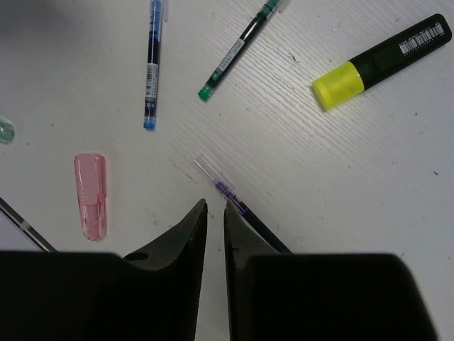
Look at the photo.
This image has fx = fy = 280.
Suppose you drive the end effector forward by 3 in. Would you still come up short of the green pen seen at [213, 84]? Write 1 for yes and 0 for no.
1
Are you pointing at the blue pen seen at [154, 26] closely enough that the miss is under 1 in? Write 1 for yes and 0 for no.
0
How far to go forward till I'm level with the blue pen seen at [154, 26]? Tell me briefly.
Approx. 6.8 in.
